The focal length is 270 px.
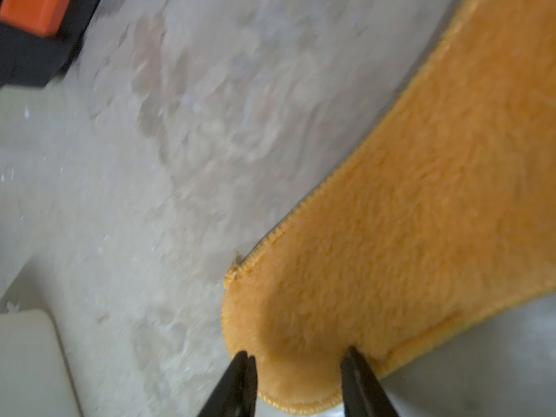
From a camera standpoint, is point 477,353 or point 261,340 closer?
point 477,353

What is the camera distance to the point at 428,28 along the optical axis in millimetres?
76

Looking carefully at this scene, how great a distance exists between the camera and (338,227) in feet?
0.297

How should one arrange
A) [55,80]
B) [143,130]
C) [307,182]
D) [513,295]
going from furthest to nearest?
[55,80] > [143,130] > [307,182] > [513,295]

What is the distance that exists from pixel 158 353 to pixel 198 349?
30 millimetres

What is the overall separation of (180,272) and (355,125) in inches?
3.98

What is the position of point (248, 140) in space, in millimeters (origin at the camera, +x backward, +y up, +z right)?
(-110, 25, -11)

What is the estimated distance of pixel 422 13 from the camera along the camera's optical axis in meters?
0.077

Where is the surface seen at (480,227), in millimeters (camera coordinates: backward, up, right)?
(-69, -5, 54)

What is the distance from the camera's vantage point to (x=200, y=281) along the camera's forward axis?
0.127m

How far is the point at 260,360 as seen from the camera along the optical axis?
10.4 cm

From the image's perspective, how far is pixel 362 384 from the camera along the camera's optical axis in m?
0.074

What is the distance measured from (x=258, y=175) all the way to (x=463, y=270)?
7.5 centimetres

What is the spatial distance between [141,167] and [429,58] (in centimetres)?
13.4

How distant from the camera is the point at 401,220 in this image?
3.13 inches

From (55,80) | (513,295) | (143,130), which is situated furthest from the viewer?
(55,80)

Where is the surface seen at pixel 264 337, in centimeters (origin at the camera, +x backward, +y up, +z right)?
(-10.4, -4.6, -0.5)

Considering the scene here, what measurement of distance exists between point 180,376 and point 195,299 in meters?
0.040

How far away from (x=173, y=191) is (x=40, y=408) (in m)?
0.172

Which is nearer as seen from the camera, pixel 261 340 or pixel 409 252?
pixel 409 252

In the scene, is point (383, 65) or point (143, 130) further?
point (143, 130)

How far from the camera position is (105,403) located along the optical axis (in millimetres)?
175

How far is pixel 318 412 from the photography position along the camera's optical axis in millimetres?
92
